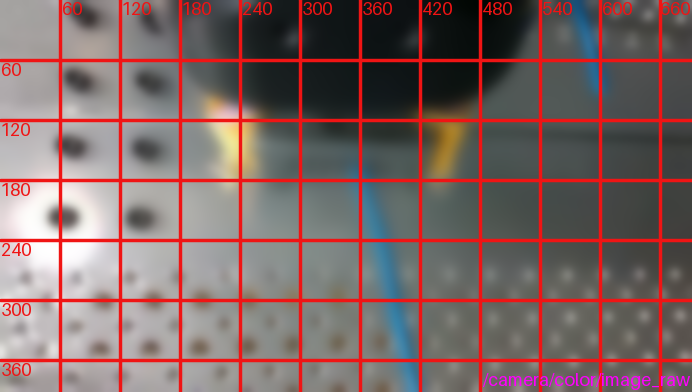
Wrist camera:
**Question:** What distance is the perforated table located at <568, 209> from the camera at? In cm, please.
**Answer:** 24.5 centimetres

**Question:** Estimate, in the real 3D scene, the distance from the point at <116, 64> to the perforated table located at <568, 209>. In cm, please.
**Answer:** 22.6 centimetres

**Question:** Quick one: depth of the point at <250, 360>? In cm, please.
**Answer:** 21.1 centimetres

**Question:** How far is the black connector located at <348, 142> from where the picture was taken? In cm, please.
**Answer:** 11.3 centimetres

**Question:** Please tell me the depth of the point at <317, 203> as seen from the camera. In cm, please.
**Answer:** 22.6 centimetres

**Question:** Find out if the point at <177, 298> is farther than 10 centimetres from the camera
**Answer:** yes

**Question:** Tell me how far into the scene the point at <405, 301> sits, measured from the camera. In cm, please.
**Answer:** 22.5 centimetres

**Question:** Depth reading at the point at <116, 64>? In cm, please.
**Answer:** 22.1 centimetres

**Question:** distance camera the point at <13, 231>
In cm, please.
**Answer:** 20.4 centimetres

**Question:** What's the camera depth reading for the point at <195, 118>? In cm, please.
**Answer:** 22.3 centimetres

